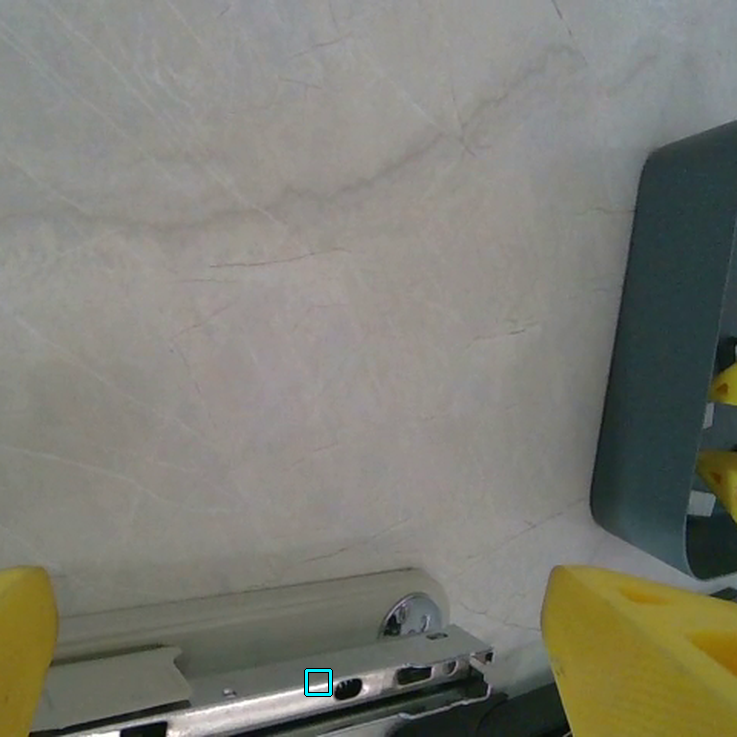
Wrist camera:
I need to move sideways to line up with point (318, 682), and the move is 0.006 m right.
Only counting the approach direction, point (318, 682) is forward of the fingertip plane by 0.033 m.
